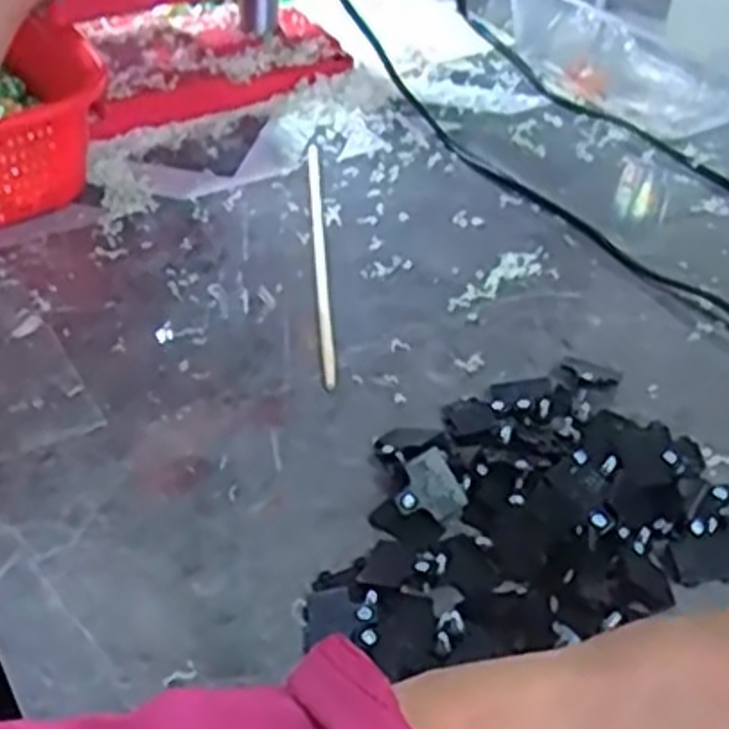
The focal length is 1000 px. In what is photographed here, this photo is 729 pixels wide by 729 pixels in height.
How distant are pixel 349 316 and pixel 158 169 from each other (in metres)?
0.161

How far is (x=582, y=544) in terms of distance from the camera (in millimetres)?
342

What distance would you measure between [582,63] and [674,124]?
7.2 cm

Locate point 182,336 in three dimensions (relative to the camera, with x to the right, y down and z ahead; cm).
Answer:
(-7.9, -1.2, 43.2)

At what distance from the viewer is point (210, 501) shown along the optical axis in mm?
363

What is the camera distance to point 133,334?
1.420 feet

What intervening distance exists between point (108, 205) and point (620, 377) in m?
0.262

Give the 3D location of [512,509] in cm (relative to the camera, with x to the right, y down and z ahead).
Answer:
(5.2, 5.1, 35.4)

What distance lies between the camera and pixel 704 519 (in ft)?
1.172

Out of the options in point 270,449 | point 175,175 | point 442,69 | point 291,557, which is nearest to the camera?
point 291,557

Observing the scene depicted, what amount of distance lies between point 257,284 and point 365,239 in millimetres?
65

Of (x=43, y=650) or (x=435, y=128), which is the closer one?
(x=43, y=650)

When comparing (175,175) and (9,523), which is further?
(175,175)

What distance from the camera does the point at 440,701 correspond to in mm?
231

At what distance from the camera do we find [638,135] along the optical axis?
593 millimetres

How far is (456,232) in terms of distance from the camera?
505mm

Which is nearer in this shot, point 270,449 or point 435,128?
point 270,449

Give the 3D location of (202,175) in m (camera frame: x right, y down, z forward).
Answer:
(-0.087, -0.100, 0.539)

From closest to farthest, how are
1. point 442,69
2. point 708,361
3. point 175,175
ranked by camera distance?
point 708,361
point 175,175
point 442,69

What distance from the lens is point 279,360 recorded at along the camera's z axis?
1.390 ft

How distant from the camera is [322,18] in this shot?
664 mm

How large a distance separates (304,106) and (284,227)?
12.1 cm

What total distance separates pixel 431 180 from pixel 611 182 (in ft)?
0.313
